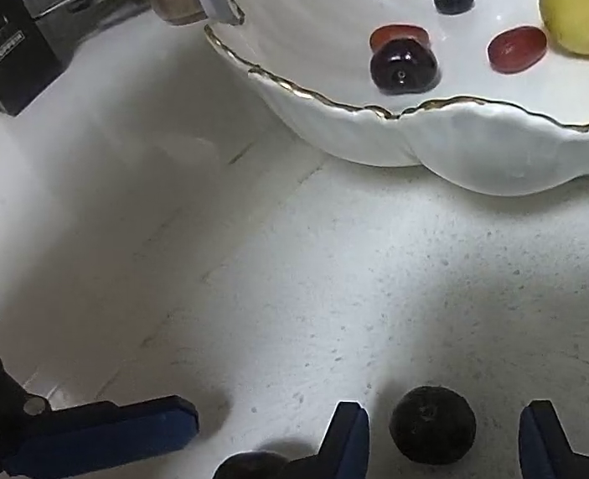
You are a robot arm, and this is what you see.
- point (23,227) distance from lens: 32 cm
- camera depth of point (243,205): 23 cm
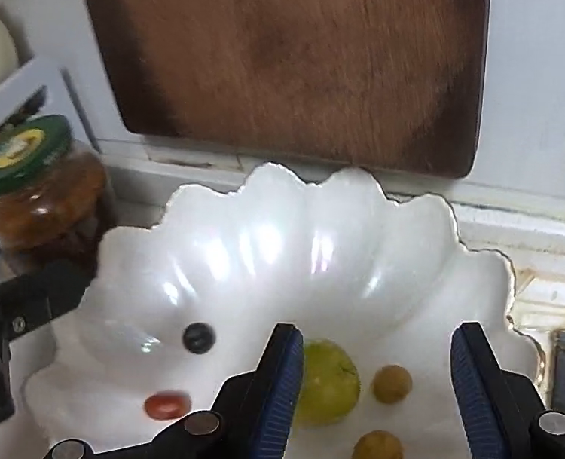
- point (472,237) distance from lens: 30 cm
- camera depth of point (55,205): 28 cm
